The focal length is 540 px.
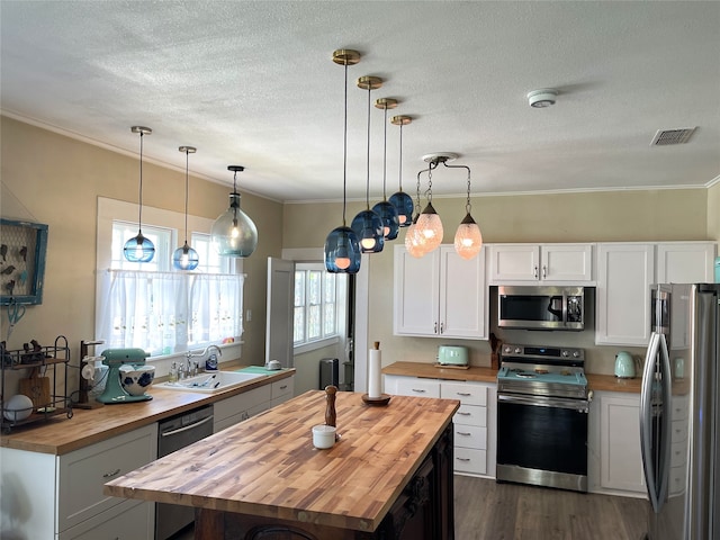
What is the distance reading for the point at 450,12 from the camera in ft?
5.69

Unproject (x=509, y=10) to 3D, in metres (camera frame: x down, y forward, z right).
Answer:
(-0.83, 1.72, 0.48)

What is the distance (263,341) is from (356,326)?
96 centimetres

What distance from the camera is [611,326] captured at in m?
4.47

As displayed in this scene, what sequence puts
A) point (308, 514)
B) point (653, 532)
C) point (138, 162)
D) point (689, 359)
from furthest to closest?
point (138, 162)
point (653, 532)
point (689, 359)
point (308, 514)

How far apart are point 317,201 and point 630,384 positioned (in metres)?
3.45

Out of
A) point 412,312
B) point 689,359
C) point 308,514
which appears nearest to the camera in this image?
point 308,514

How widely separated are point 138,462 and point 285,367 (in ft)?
8.25

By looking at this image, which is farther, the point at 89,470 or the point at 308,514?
the point at 89,470

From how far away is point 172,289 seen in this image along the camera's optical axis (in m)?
4.10

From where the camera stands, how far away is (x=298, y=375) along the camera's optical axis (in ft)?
22.4

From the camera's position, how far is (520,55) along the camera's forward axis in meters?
2.05

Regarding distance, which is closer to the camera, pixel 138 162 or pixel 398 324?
pixel 138 162

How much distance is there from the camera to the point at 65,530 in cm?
256

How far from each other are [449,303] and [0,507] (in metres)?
3.55

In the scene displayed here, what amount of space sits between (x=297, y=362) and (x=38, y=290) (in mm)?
4017

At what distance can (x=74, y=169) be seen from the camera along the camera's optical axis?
10.9ft

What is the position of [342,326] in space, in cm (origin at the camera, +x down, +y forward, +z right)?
(87, 829, -27)

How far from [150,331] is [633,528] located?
3.64 m

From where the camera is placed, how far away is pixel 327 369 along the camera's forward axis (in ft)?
24.4

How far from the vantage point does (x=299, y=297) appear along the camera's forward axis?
6984 mm

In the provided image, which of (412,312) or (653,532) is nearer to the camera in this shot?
(653,532)

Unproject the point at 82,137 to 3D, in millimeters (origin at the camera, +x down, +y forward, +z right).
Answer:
(-818, 3334, -1716)
